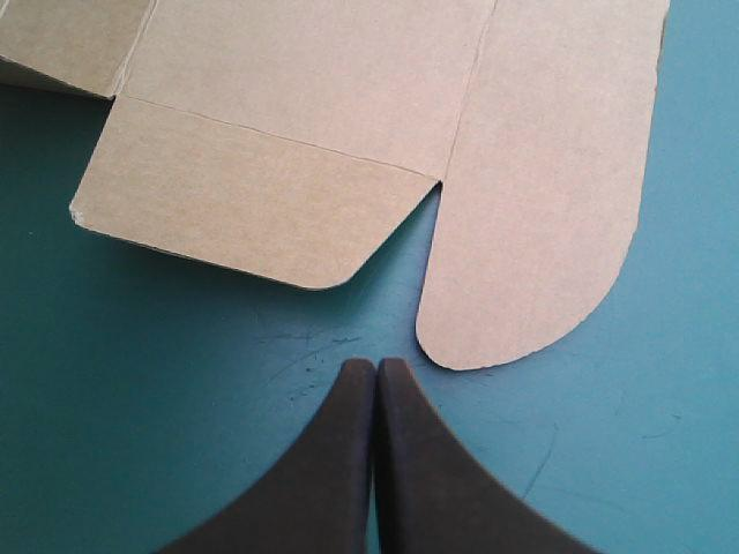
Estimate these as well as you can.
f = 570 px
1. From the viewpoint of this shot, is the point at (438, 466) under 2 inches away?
no
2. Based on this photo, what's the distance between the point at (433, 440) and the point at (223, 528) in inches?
Around 1.4 inches.
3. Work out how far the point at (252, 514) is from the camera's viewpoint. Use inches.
I'd estimate 2.6 inches.
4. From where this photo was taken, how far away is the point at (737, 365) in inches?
Approximately 9.4 inches.
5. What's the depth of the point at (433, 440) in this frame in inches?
Roughly 3.4 inches.
